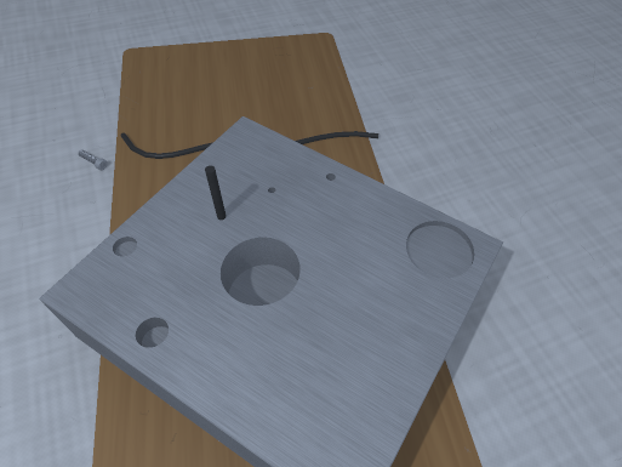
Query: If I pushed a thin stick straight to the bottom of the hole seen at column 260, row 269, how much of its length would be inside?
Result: Approximately 3 centimetres.
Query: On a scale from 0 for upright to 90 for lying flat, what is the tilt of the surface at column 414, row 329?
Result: Approximately 90 deg.
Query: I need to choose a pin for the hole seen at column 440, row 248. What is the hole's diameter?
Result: Approximately 4 centimetres.
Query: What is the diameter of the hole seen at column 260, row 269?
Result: Approximately 5 centimetres.
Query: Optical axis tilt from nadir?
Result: Approximately 35 deg.
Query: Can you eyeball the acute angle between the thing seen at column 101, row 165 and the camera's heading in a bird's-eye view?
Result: Approximately 57 deg.
